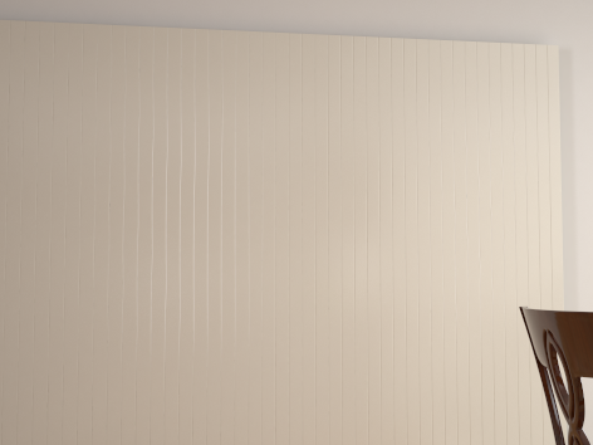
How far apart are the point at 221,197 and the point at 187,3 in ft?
2.54

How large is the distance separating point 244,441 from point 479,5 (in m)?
1.98

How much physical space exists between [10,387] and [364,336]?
4.24 feet

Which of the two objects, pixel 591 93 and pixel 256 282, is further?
pixel 591 93

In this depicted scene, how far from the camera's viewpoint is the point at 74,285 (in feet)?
13.7

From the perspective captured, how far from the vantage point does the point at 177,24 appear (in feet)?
14.3

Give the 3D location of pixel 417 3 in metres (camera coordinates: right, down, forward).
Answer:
(0.49, -0.89, 4.48)

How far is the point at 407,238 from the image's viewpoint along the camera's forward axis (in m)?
4.35

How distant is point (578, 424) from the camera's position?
149 cm

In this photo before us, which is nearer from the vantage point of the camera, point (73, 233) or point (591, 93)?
point (73, 233)

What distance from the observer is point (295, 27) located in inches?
174

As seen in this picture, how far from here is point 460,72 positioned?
442cm

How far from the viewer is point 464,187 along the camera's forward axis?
173 inches

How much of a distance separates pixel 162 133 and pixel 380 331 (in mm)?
1118

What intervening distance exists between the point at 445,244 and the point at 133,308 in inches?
47.8

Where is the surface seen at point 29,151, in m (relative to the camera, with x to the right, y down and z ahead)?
(-0.96, -0.26, 4.18)

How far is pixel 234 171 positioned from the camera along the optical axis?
4.27m

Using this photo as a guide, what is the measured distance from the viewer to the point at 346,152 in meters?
4.34

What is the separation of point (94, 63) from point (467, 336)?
1.77m

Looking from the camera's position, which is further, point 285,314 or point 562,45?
point 562,45

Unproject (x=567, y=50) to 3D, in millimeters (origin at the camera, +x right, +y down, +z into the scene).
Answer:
(1137, -722, 4563)
